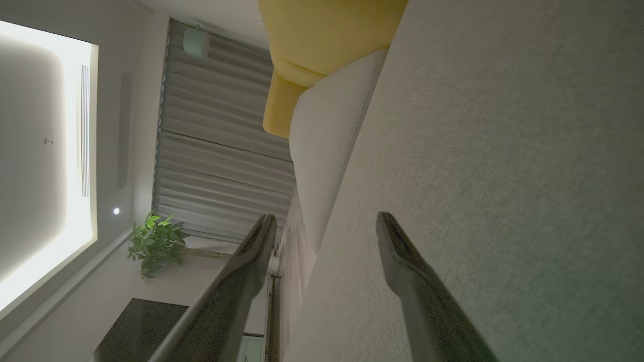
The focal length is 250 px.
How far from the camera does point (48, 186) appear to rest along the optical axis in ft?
7.69

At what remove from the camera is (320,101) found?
3.256ft

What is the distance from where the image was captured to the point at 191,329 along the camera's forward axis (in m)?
0.06

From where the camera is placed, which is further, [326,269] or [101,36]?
[101,36]

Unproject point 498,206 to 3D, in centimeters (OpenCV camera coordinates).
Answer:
(9.8, 0.3, 13.7)

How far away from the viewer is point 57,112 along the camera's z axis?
2216 millimetres

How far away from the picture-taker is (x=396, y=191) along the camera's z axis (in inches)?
9.18

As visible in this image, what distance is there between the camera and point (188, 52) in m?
2.64

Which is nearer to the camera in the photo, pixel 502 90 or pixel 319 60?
pixel 502 90

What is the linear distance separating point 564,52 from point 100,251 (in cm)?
428.8

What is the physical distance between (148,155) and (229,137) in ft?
3.77

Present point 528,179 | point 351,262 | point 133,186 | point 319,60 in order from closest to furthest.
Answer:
point 528,179 → point 351,262 → point 319,60 → point 133,186

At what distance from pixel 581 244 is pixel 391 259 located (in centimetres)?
8.6

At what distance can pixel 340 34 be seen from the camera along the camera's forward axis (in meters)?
0.61

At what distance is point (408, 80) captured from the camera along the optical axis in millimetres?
268

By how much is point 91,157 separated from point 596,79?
142.00 inches

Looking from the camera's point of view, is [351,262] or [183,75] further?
[183,75]

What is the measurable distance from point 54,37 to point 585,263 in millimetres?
3185

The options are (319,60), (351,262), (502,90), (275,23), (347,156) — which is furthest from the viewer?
(319,60)

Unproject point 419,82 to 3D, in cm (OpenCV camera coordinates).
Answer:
(9.6, -11.8, 24.3)

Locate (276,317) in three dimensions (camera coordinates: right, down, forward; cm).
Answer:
(-53.0, 133.6, 284.5)

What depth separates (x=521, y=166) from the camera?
0.13m

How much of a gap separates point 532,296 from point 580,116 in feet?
0.28
